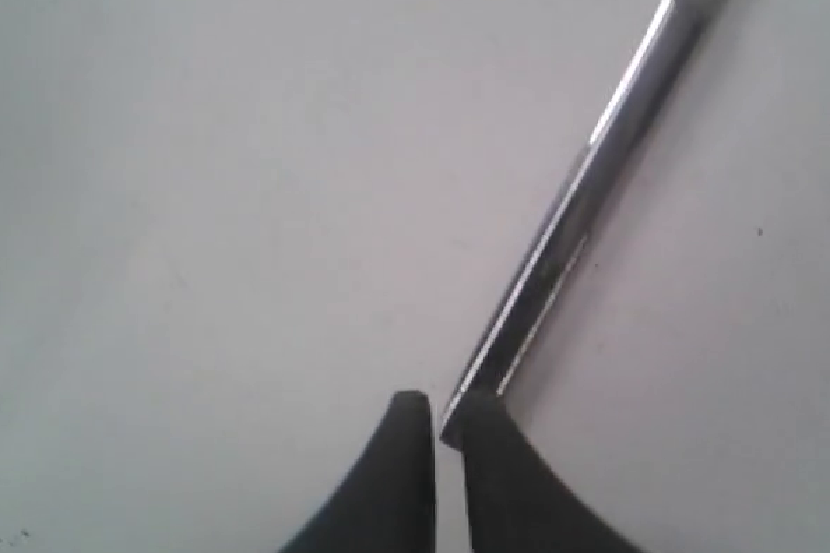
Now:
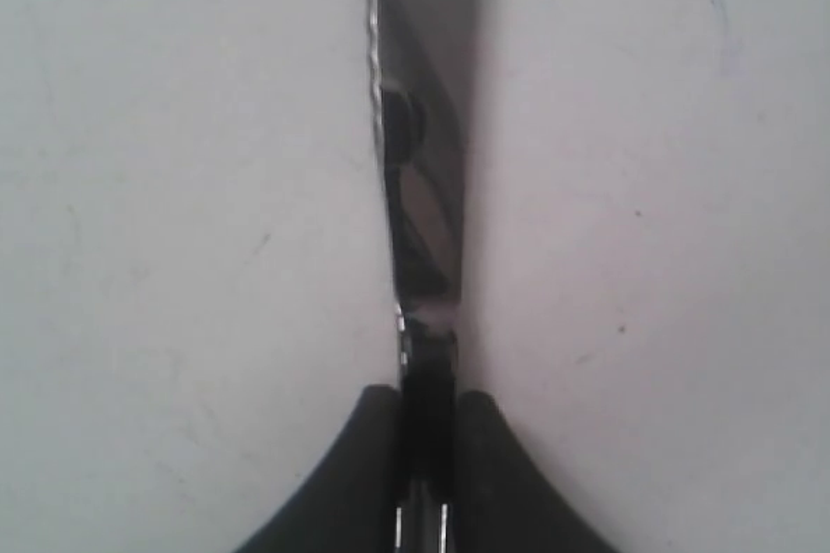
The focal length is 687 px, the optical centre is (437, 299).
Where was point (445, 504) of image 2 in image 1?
on the gripper
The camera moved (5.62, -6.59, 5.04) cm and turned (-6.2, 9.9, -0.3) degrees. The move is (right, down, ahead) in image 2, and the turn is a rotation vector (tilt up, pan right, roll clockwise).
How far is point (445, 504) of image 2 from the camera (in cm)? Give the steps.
Same point in image 1: it moves with the camera, so can't triangulate
Depth ≈ 9.6 cm
